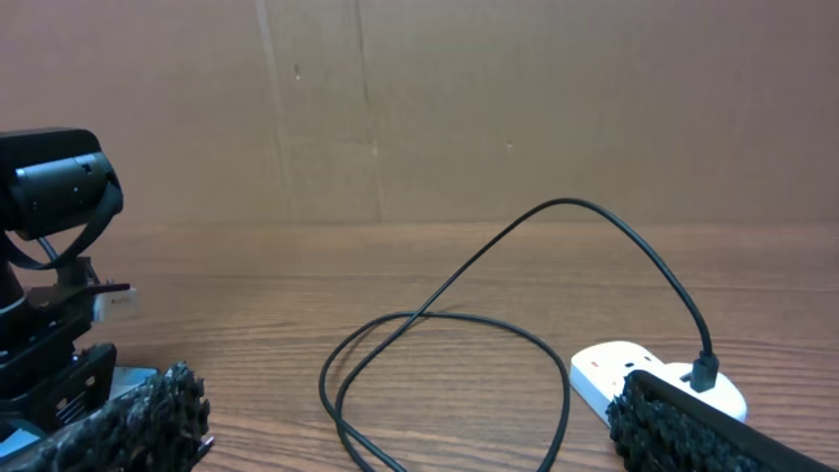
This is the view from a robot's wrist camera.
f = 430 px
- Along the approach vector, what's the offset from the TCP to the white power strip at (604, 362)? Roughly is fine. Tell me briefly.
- About 17 centimetres along the axis.
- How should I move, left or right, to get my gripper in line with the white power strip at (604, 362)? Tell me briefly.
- The white power strip at (604, 362)? right.
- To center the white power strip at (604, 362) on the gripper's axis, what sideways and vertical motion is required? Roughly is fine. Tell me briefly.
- Go 14 centimetres right and 14 centimetres down.
